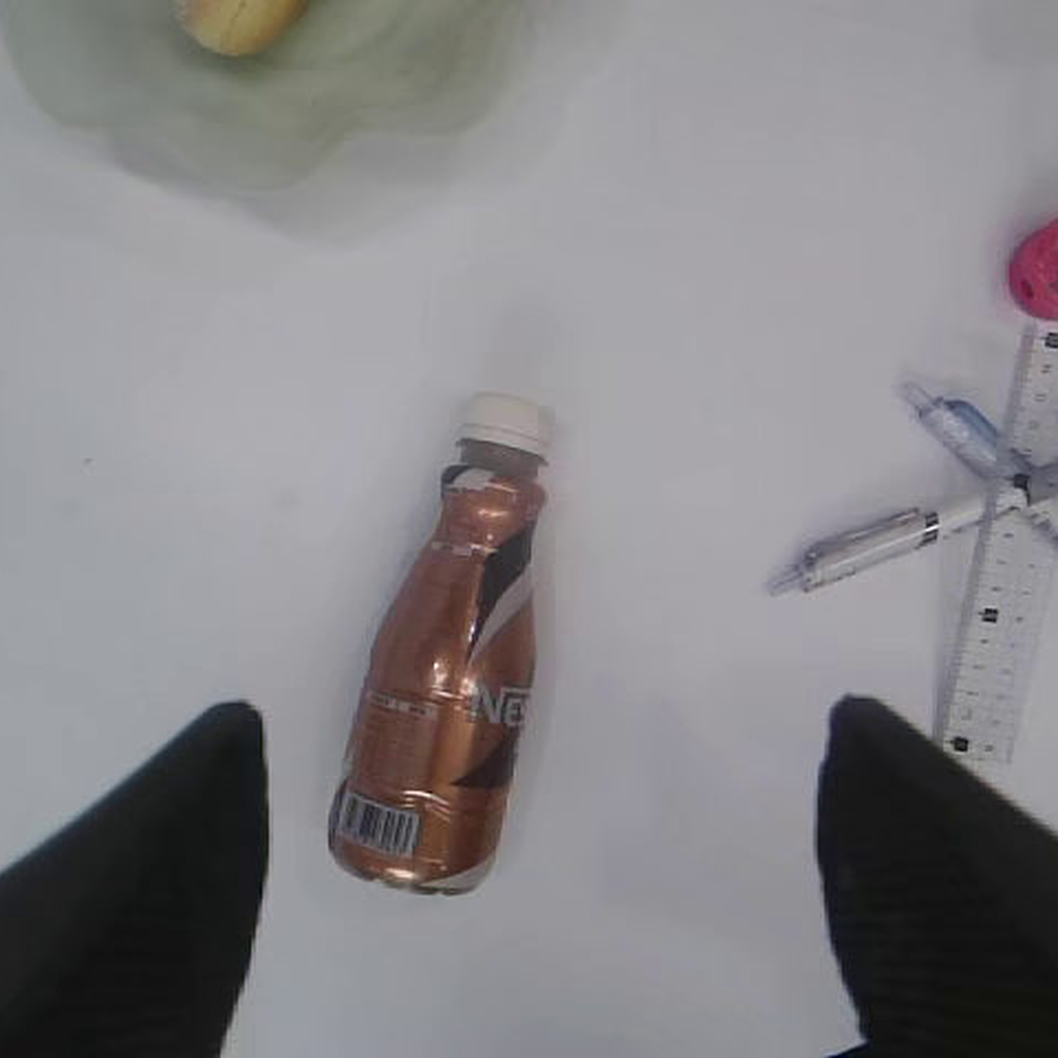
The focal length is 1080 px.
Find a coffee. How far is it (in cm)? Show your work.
Pixel: (455, 686)
Opposite edges: (400, 888), (519, 397)
Size in pixels = sqrt((519 - 400)^2 + (888 - 397)^2) = 505 px
Real size: about 16.4 cm
Depth = focal length * real size / size in pixels = 1080 * 16.4 / 505 = 35.1 cm
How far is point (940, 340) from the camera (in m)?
0.41
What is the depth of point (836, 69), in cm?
41.9
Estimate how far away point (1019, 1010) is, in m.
0.07
